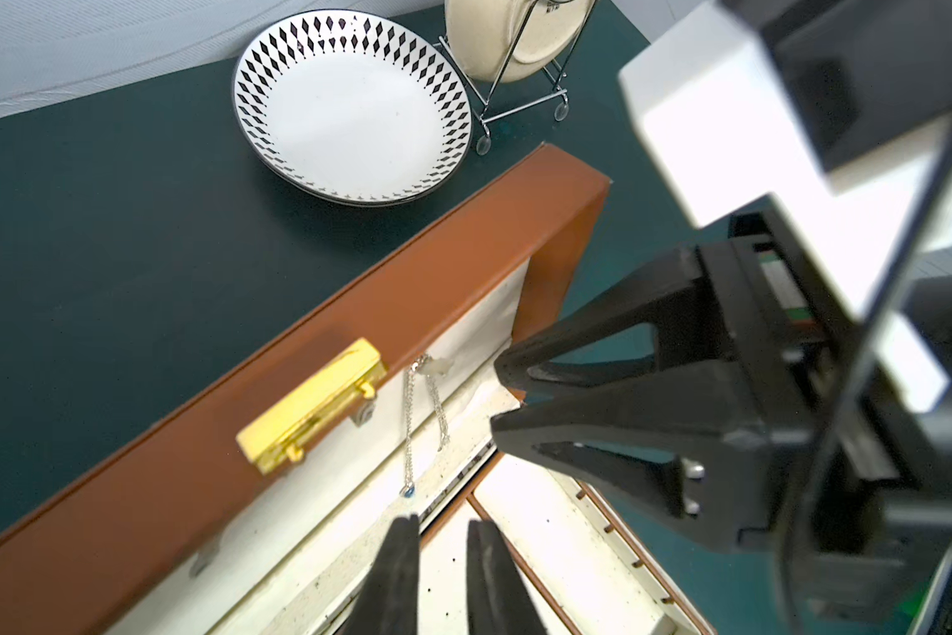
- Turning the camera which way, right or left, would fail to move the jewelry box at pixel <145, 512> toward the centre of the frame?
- Right
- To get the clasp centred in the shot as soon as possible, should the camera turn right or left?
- Left
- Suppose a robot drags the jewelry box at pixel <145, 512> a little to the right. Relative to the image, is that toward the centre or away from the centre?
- Toward the centre
